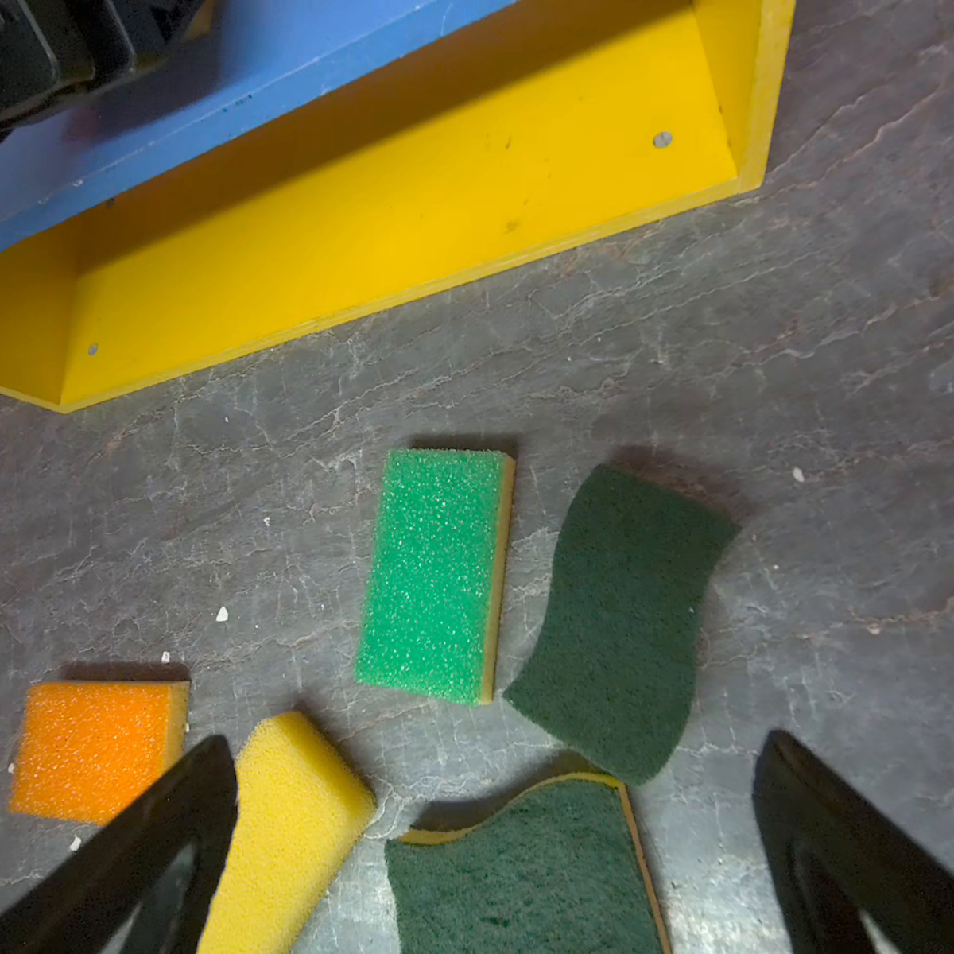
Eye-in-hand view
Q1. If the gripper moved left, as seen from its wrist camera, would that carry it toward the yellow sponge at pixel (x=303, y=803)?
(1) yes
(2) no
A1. (1) yes

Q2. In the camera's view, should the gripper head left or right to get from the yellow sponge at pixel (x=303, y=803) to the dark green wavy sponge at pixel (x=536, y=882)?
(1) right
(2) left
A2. (1) right

